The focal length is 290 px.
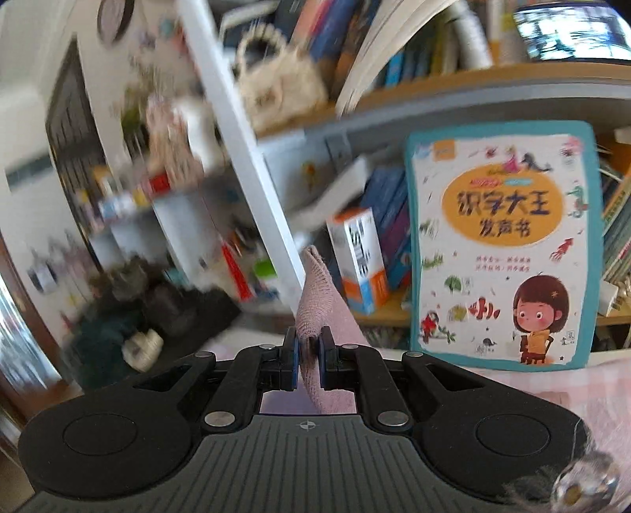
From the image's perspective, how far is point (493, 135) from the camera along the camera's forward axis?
0.249m

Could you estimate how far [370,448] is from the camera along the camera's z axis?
0.047 meters

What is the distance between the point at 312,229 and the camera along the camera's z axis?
1.327 ft

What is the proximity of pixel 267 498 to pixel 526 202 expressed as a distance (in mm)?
328

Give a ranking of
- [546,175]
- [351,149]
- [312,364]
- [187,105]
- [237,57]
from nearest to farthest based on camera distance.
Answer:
[312,364], [546,175], [237,57], [187,105], [351,149]

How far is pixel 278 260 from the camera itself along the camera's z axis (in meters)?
0.414

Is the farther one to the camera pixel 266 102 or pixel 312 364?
pixel 266 102

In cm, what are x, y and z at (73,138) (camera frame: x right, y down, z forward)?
(-136.4, -73.3, 121.2)

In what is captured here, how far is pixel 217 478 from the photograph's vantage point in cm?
3.9

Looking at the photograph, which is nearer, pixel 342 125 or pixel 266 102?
pixel 266 102

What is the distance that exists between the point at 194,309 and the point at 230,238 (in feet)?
0.681

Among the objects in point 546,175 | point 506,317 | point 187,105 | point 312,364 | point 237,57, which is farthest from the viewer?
point 187,105

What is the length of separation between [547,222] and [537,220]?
0.51 inches

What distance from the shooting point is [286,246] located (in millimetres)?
401

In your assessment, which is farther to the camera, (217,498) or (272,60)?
(272,60)

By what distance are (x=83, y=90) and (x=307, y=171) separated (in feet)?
4.584

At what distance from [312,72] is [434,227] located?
23.5 centimetres

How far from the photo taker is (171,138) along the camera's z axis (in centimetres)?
39.4

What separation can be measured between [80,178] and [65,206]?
0.692 metres

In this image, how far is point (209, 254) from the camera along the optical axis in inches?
29.73

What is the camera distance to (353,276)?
1.282 feet

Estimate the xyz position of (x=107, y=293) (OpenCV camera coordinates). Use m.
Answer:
(-0.450, 0.069, 0.557)

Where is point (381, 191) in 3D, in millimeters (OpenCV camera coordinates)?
(103, -97, 384)
